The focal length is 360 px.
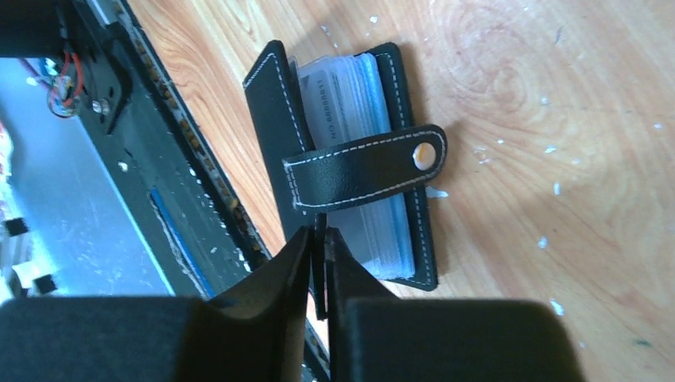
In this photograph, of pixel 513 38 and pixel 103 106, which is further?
pixel 103 106

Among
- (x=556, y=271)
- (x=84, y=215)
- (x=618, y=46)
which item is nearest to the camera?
(x=618, y=46)

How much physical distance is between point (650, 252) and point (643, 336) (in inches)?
1.21

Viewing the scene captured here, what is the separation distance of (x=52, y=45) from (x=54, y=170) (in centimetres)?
21.3

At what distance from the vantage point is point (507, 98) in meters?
0.13

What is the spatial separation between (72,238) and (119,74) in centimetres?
30.0

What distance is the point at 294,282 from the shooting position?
0.09 meters

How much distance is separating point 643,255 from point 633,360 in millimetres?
40

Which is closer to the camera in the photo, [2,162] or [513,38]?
[513,38]

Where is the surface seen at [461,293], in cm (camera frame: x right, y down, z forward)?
(5.4, 4.5, 15.9)

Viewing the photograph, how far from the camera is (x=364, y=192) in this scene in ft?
0.41

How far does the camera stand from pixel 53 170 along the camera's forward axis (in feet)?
1.43

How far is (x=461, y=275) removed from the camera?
0.16 m

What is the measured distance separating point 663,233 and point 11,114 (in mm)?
663

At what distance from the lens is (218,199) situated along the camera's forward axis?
0.846ft

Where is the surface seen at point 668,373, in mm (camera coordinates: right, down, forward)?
(110, 61, 122)

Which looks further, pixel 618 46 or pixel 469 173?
pixel 469 173

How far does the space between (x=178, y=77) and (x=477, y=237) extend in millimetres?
208

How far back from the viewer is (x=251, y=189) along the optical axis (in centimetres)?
22.5

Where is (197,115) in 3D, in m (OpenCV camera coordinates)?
(-0.092, -0.049, 0.237)

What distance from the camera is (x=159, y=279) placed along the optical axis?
13.33 inches

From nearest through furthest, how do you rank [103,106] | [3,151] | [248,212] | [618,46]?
[618,46], [248,212], [103,106], [3,151]

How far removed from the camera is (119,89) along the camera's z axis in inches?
10.75
